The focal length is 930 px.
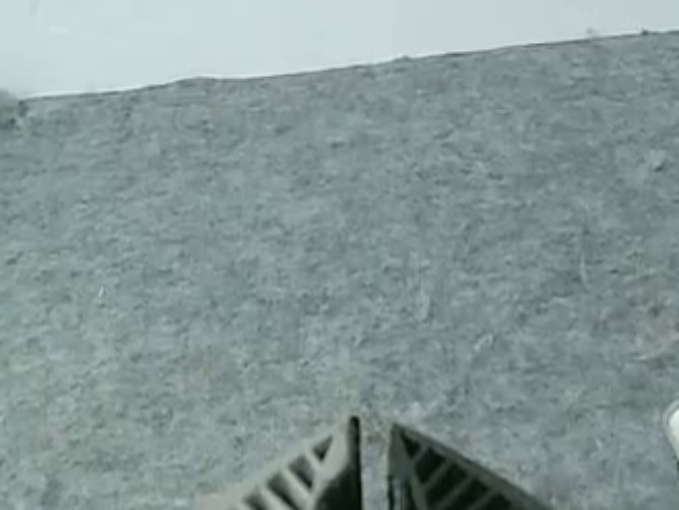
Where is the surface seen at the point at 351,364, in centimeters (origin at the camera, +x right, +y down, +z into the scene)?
(0.5, 4.7, 40.3)

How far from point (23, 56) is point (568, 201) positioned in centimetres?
38.0

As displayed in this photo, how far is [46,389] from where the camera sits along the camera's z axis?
424 millimetres

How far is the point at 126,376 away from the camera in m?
0.420

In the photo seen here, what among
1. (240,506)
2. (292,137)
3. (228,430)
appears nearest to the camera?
(240,506)

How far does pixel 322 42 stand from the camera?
62.3 centimetres

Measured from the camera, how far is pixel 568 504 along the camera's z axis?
33.2 cm

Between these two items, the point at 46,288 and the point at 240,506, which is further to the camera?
the point at 46,288

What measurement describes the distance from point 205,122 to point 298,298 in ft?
0.551

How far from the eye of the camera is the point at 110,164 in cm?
55.4

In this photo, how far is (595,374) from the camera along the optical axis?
0.375 meters

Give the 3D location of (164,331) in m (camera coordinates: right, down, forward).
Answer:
(-0.079, 0.035, 0.438)

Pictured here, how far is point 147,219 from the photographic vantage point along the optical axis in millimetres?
506

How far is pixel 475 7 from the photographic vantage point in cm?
60.4

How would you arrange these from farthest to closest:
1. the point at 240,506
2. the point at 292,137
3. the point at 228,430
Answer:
1. the point at 292,137
2. the point at 228,430
3. the point at 240,506

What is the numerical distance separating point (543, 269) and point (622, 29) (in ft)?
0.815

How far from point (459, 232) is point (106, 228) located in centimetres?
18.5

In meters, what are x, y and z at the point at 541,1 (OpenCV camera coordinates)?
(0.131, -0.164, 0.598)

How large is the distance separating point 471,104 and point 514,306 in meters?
0.166

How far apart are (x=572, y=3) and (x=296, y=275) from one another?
0.284 metres

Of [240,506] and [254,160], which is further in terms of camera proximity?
[254,160]

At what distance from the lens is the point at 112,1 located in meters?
0.617
